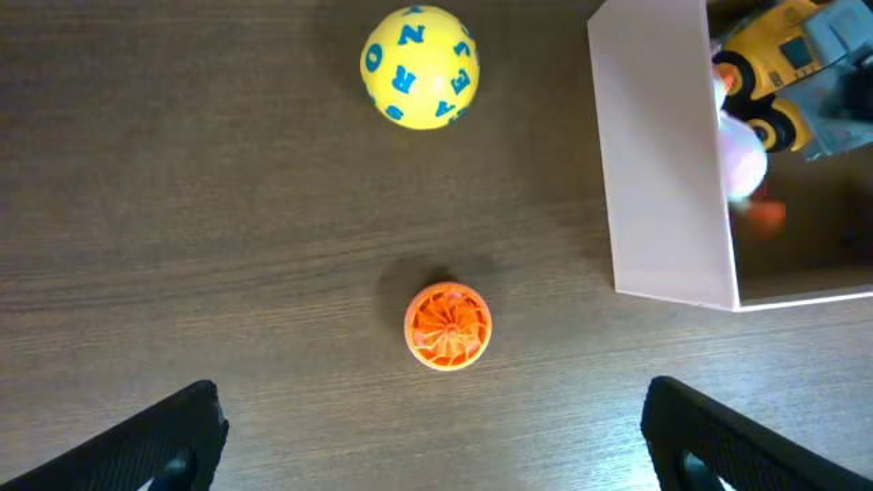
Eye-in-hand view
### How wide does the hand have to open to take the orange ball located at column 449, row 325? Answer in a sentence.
I'd say 5.3 centimetres.

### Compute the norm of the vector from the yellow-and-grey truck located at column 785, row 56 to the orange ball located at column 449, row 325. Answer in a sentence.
It's about 25.4 centimetres.

